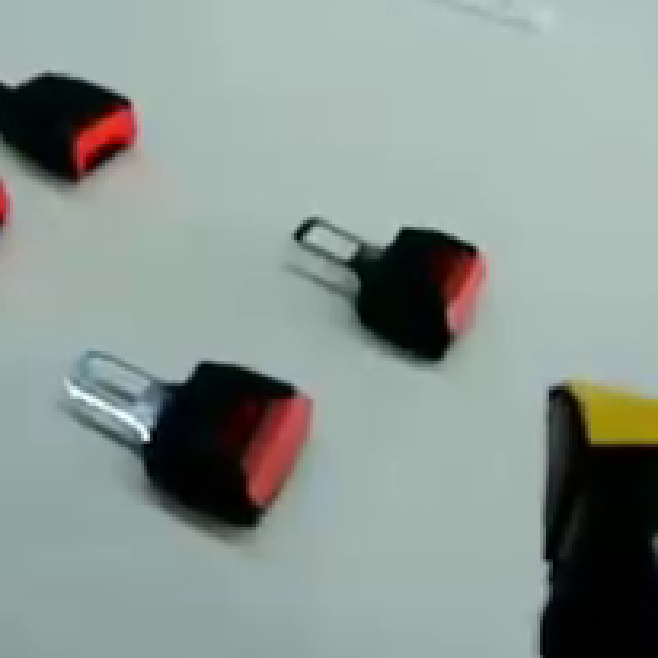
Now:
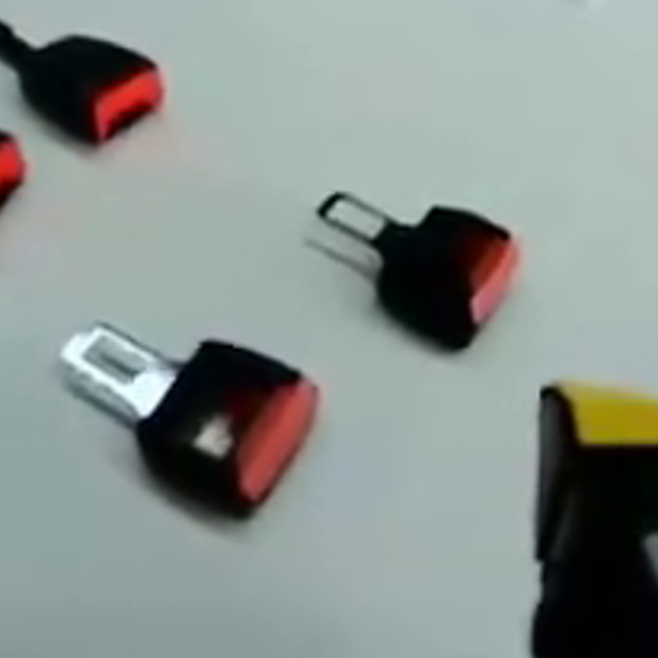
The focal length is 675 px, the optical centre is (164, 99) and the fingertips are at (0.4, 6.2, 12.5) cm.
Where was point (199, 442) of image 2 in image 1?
[203, 458]
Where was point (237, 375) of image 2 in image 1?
[234, 393]
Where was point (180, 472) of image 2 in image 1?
[184, 487]
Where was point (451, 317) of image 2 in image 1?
[428, 330]
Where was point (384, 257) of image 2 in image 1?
[361, 277]
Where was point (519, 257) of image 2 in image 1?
[486, 270]
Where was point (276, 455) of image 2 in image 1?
[276, 466]
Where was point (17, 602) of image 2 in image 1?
[33, 620]
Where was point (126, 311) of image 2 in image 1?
[117, 339]
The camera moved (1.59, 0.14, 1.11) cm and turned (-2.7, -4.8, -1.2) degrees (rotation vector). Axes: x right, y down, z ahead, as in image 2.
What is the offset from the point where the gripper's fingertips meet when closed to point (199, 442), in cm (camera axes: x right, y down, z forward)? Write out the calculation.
Match in image 1: (203, 458)
Lens distortion: large, but it has little effect on this depth
With the camera's turn undone = (203, 458) rotated by (2.7, 4.8, 1.2) degrees = (251, 422)
Shift in x = 251 − 199 = 52 px
Pixels from centre = 251 − 164 = 87 px
Depth = (focal length × move right − pixels from centre × move ahead) ÷ shift = (675 × 1.59 − 87 × 1.11) ÷ 52 = (1073.25 − 96.57) ÷ 52 = 976.68 ÷ 52 = 18.8 cm
Right of the camera ≈ 1.1 cm
Down from the camera ≈ 10.6 cm
From the fingertips = (right, down, depth) − fingertips = (1.1, 10.6, 18.8) − (0.4, 6.2, 12.5) = (0.7, 4.4, 6.3) cm
Is that point where the fingertips would close? no
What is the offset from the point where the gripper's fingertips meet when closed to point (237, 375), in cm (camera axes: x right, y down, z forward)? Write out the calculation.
Match in image 1: (234, 393)
Lens distortion: large, but it has little effect on this depth
With the camera's turn undone = (234, 393) rotated by (2.7, 4.8, 1.2) degrees = (284, 361)
Shift in x = 284 − 237 = 47 px
Pixels from centre = 284 − 164 = 120 px
Depth = (focal length × move right − pixels from centre × move ahead) ÷ shift = (675 × 1.59 − 120 × 1.11) ÷ 47 = (1073.25 − 133.2) ÷ 47 = 940.05 ÷ 47 = 20.0 cm
Right of the camera ≈ 2.3 cm
Down from the camera ≈ 8.7 cm
From the fingertips = (right, down, depth) − fingertips = (2.3, 8.7, 20.0) − (0.4, 6.2, 12.5) = (1.9, 2.5, 7.5) cm
Is that point where the fingertips would close? no
